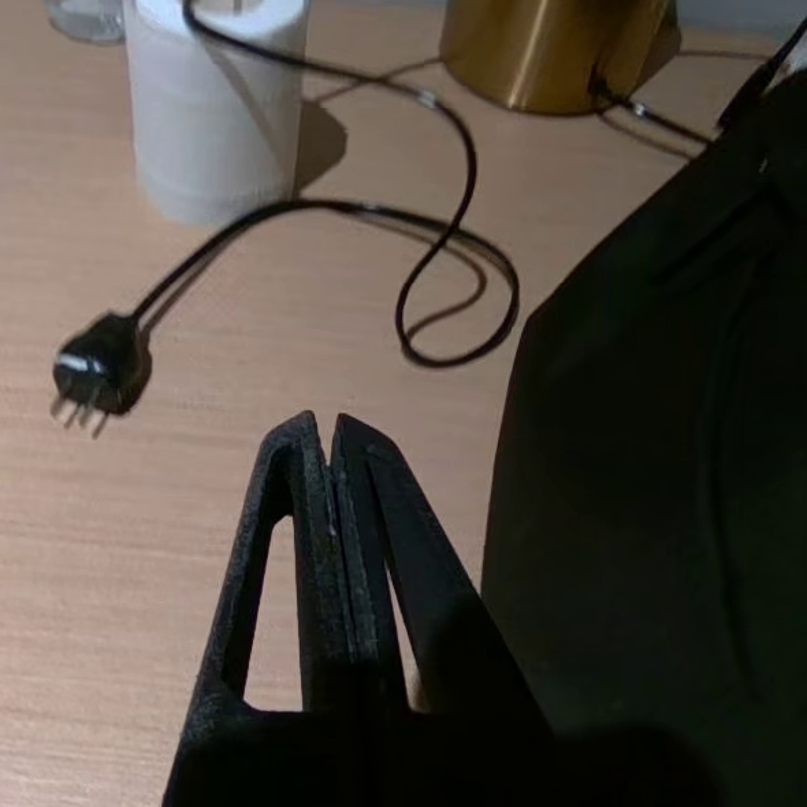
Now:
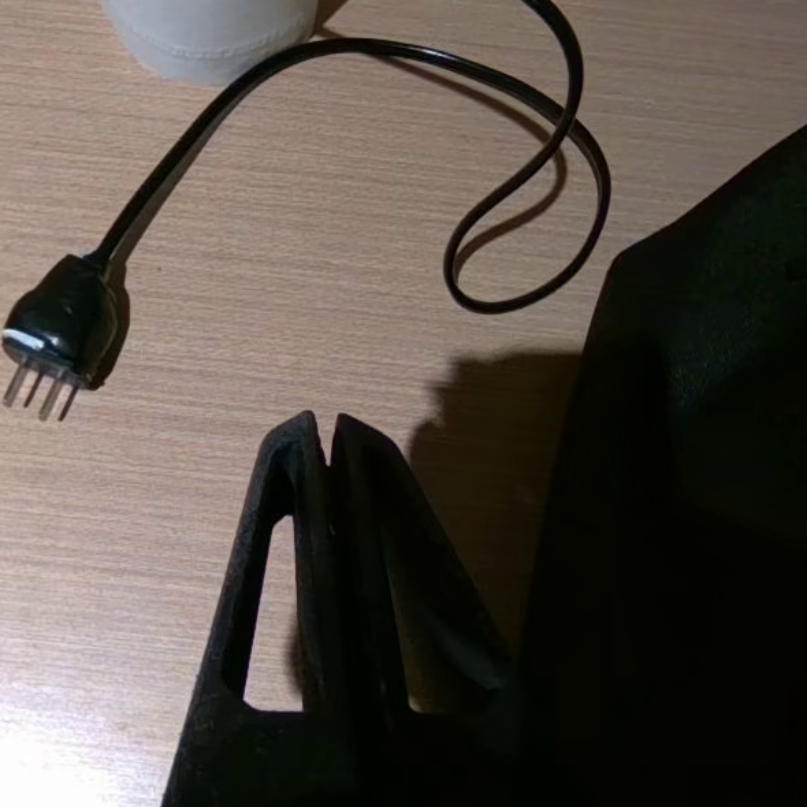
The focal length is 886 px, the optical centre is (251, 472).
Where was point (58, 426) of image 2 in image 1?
[91, 441]
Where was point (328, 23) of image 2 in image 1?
[303, 193]
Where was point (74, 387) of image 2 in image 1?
[106, 413]
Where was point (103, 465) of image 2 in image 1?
[127, 469]
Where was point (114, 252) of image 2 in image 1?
[143, 318]
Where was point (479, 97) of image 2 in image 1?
[418, 237]
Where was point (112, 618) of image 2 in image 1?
[131, 581]
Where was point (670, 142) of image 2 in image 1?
[563, 263]
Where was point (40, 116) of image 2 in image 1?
[88, 244]
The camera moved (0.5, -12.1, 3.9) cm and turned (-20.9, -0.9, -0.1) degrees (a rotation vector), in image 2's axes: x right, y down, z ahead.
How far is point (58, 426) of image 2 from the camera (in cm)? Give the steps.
Same point in image 1: (91, 441)
Lens distortion: small
Without the rotation = (91, 441) rotated by (20.9, 0.9, 0.1) degrees = (93, 98)
Disparity in y = 98 − 426 = -328 px
Pixels from centre = 98 − 472 = -374 px
Depth = (focal length × move down − pixels from centre × move ahead) ÷ disparity = (886 × (-12.1) − (-374) × 3.9) ÷ (-328) = (-10720.6 − (-1458.6)) ÷ (-328) = -9262 ÷ (-328) = 28.2 cm
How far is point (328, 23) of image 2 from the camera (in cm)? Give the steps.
Same point in image 1: (303, 193)
Lens distortion: small
Without the rotation = (303, 193) rotated by (20.9, 0.9, 0.1) degrees = (331, -230)
Disparity in y = -230 − 23 = -253 px
Pixels from centre = -230 − 472 = -702 px
Depth = (focal length × move down − pixels from centre × move ahead) ÷ disparity = (886 × (-12.1) − (-702) × 3.9) ÷ (-253) = (-10720.6 − (-2737.8)) ÷ (-253) = -7982.8 ÷ (-253) = 31.6 cm
